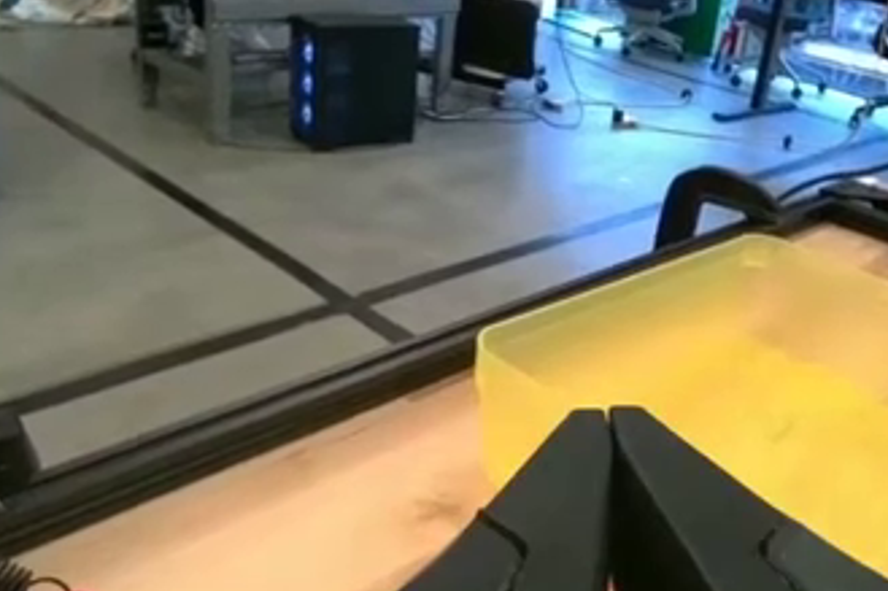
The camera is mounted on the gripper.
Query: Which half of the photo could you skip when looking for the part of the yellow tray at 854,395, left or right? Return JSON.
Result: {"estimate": "left"}
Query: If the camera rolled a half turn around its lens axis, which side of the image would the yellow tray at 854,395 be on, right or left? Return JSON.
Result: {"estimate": "left"}
